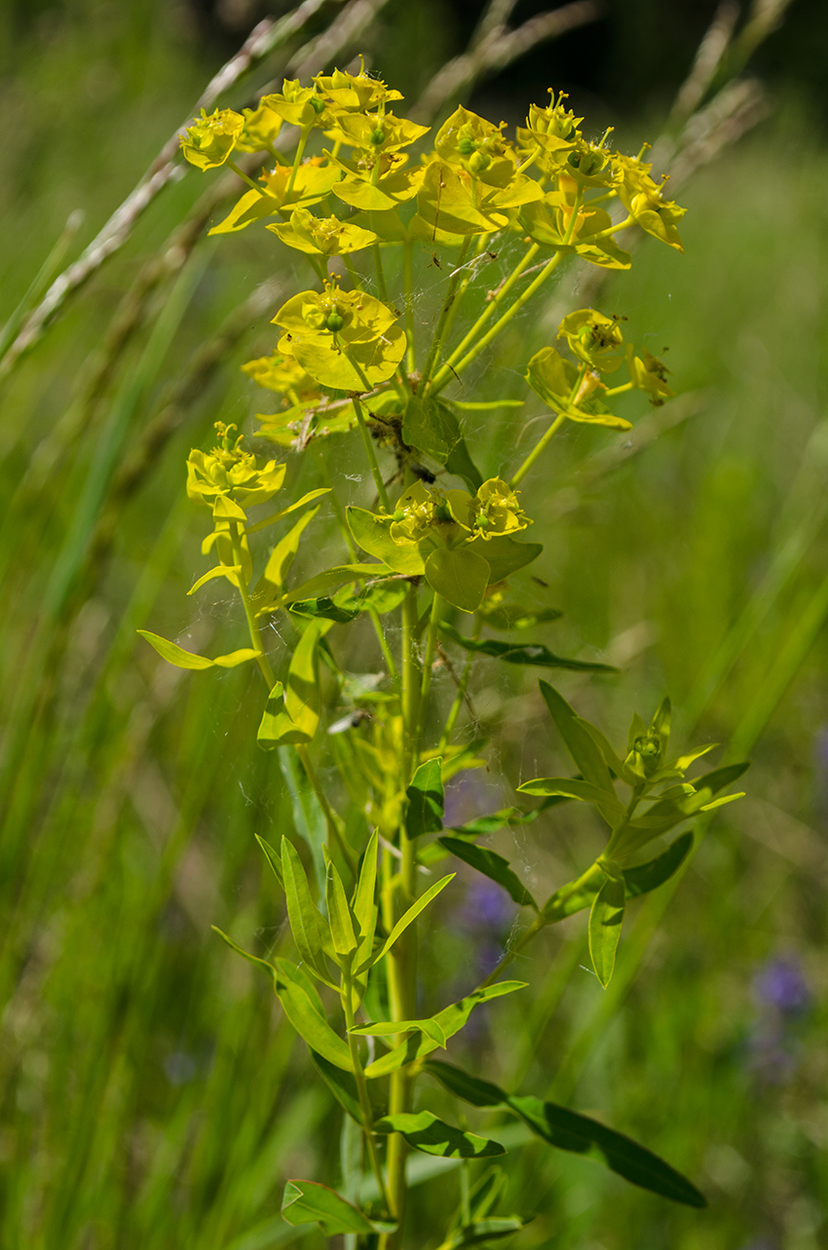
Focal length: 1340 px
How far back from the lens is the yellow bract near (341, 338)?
Approx. 211 millimetres.
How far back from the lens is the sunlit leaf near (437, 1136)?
Approx. 226 millimetres.
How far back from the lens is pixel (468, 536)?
Approx. 218 millimetres.
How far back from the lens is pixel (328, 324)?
Approx. 210 millimetres.
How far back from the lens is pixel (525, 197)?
Approx. 212 millimetres.
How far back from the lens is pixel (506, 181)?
Approx. 212 millimetres.
